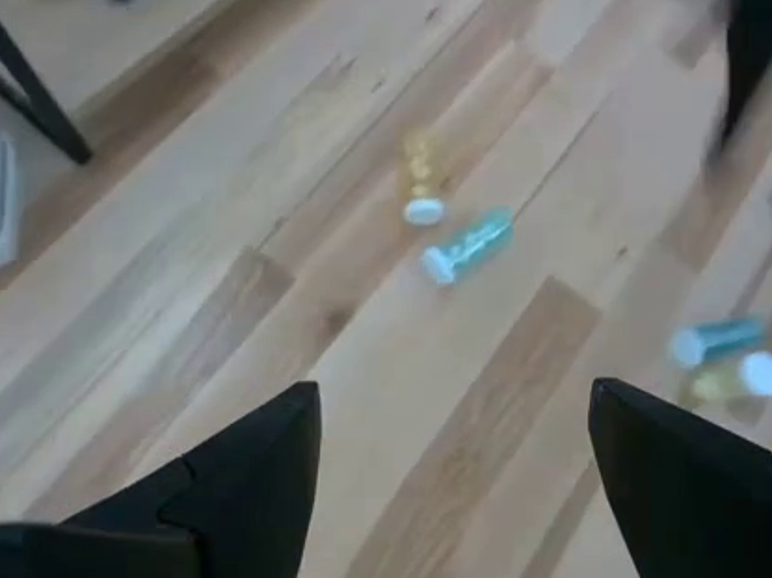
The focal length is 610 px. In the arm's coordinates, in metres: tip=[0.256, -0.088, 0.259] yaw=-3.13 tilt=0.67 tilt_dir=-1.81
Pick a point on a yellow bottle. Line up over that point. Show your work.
Yellow bottle: at (421, 149)
Where the gripper would land: (332, 461)
Gap right in the picture ≈ 0.054 m
Gap up in the picture ≈ 0.214 m
Picture right, in the arm's axes = (cos(yaw), sin(yaw)) = (cos(-3.13), sin(-3.13)) = (-1.000, -0.012)
Picture up, in the arm's axes = (-sin(yaw), cos(yaw)) = (0.012, -1.000)
Move = gap right × picture right + gap up × picture up = 0.054 × (-1.000, -0.012) + 0.214 × (0.012, -1.000) = (-0.051, -0.215) m
Target = tip + move = (0.256, -0.088) + (-0.051, -0.215) = (0.205, -0.303) m
Length of the move = √((-0.051)² + (-0.215)²) = 0.221 m
Lined up before the move (within 0.02 m)? 0.221 ≥ 0.02, so no
